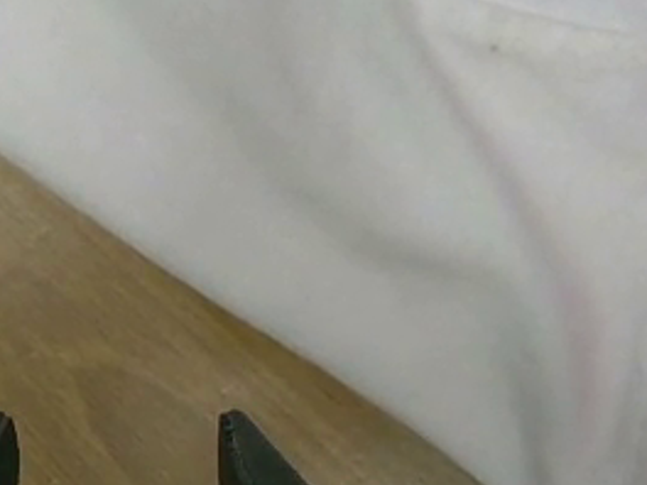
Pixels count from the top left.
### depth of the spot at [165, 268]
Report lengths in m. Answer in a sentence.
The spot at [165, 268] sits 0.213 m from the camera.

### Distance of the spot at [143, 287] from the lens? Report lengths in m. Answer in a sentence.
The camera's distance to the spot at [143, 287] comes out to 0.221 m.

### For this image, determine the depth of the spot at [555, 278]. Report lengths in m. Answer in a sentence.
In camera coordinates, the spot at [555, 278] has a depth of 0.202 m.

